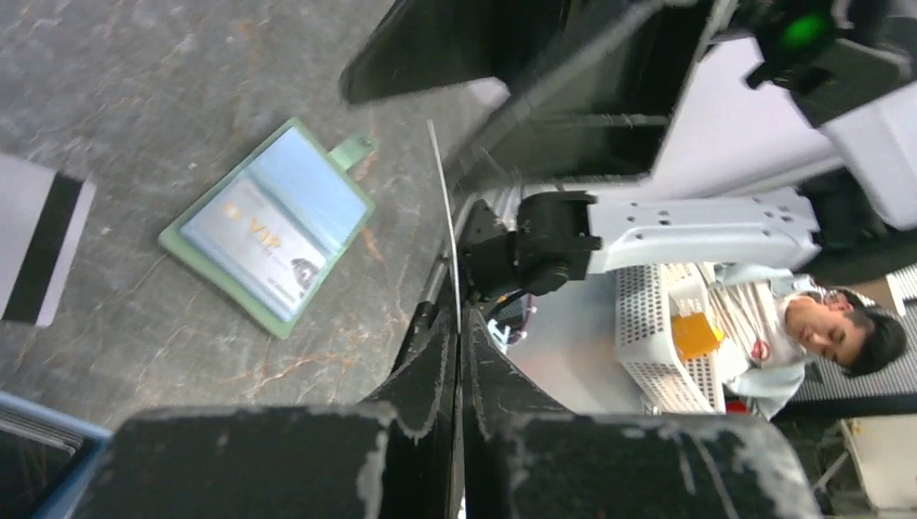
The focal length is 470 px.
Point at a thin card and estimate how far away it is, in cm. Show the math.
Pixel: (247, 229)
Opposite edges: (214, 198), (309, 291)
Span in pixels = √((309 − 214)² + (291 − 198)²) = 133 px
Real span ≈ 9.0 cm
Depth = focal length × real span / span in pixels = 470 × 9.0 / 133 = 31.8 cm
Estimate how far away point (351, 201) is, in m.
0.409
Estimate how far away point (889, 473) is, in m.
3.653
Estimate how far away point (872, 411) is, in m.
3.484
